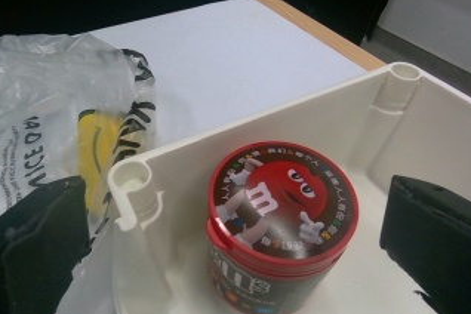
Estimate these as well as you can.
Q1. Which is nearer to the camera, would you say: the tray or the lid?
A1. The lid

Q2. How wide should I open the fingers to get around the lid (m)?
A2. 0.062 metres

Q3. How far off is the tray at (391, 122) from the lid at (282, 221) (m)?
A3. 0.133 metres

